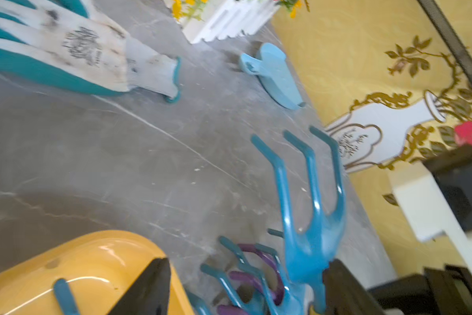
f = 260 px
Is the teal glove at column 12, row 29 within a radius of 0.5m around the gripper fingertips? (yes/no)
yes

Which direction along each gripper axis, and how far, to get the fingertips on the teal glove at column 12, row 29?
left 0.198m, up 0.053m, forward 0.176m

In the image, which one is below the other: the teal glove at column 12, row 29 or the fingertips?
the fingertips

